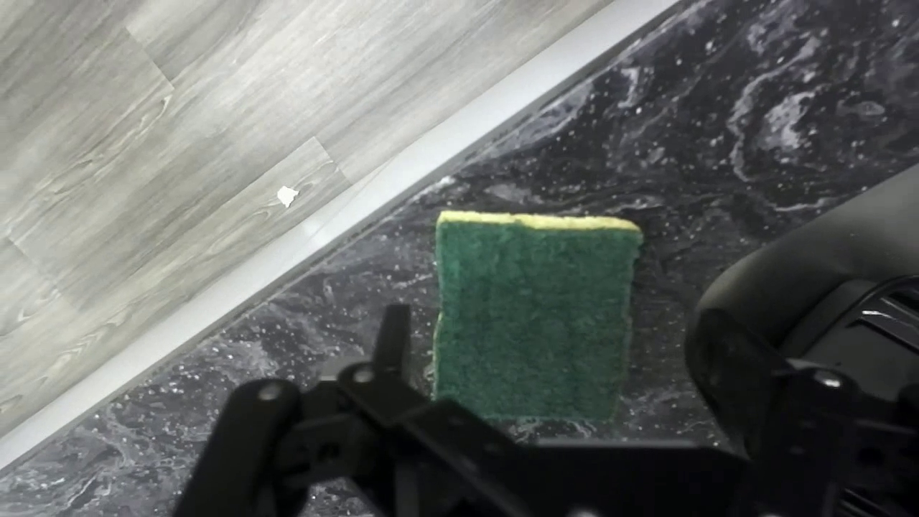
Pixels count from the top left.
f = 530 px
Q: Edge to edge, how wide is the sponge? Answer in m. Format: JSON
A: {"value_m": 0.067}
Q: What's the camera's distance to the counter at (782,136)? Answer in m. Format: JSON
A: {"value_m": 0.178}
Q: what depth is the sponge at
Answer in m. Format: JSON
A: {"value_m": 0.185}
